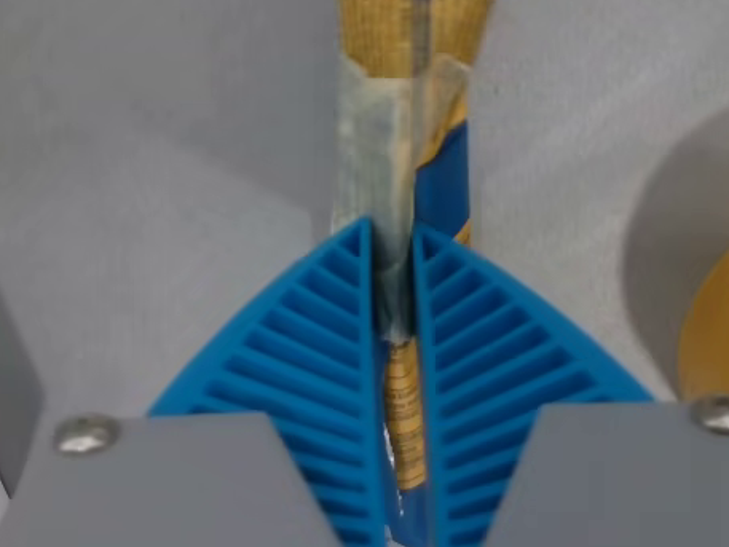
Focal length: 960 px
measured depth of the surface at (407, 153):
17.4 centimetres
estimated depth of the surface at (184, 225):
22.8 centimetres
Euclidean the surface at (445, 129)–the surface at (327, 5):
4.7 centimetres
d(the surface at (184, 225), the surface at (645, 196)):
10.8 centimetres
